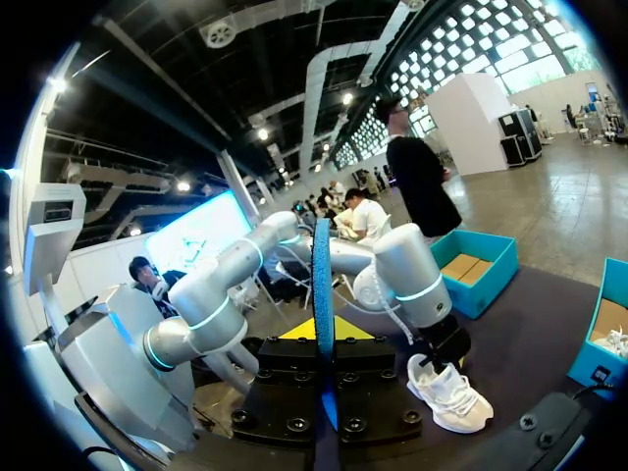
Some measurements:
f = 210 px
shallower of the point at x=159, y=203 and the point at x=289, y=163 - The point at x=159, y=203.
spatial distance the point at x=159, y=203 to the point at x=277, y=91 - 4.9 m.
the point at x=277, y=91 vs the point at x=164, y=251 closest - The point at x=164, y=251.
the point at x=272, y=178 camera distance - 7.1 m.
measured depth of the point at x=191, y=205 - 5.7 m.
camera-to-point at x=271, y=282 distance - 3.6 m.
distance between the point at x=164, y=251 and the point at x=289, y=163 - 6.4 m.
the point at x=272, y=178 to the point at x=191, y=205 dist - 3.1 m.
